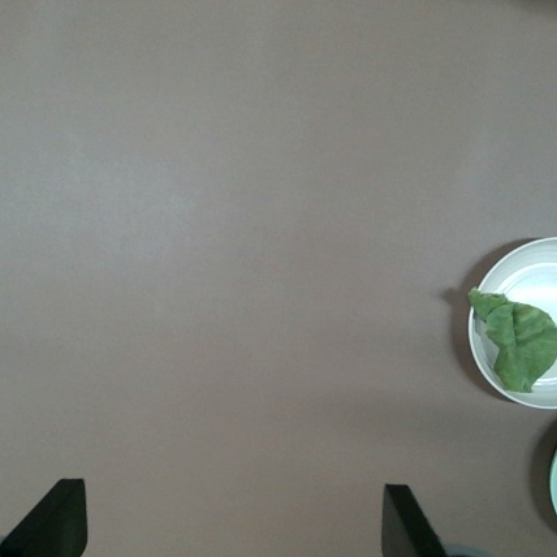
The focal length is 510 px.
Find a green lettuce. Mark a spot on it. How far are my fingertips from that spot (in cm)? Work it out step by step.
Where the fingertips would meet: pixel (235, 508), depth ≈ 16.4 cm
Green lettuce: pixel (527, 337), depth ≈ 57.6 cm
Forward = object depth - fingertip depth = 57.6 - 16.4 = 41.2 cm
Right of the fingertips ≈ 31.0 cm
Down from the fingertips ≈ -4.0 cm
Straight-line distance = √(forward² + right² + down²) = √(41.2² + 31.0² + (-4.0)²) = 51.7 cm
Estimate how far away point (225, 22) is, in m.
0.569
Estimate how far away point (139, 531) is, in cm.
63.1
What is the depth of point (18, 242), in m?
0.599
